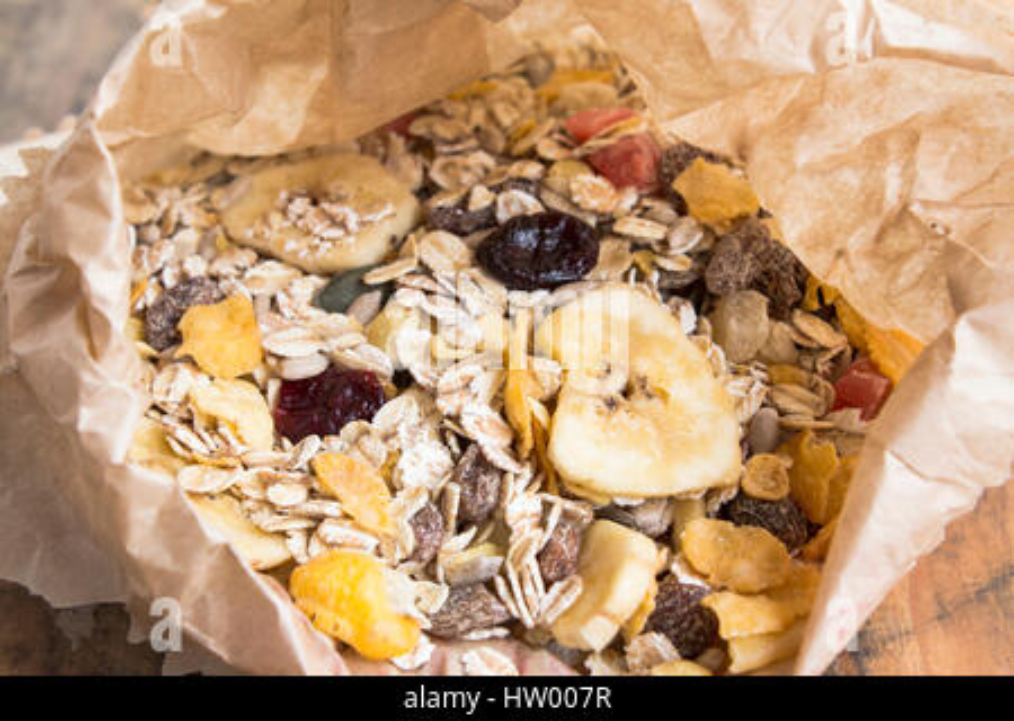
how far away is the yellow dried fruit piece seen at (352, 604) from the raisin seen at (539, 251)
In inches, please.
2.6

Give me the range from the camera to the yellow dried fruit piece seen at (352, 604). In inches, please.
8.0

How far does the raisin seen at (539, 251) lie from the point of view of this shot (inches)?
9.5

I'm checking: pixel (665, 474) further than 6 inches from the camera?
yes

